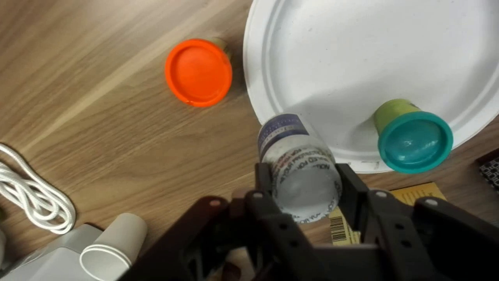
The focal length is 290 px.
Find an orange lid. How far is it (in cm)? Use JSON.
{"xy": [198, 68], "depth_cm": 21.5}
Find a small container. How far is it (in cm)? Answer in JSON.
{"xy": [414, 133], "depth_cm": 21.6}
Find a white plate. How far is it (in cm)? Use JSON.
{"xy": [342, 55], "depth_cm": 24.5}
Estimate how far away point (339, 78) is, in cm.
25.5
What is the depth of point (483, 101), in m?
0.231
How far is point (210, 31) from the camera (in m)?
0.251
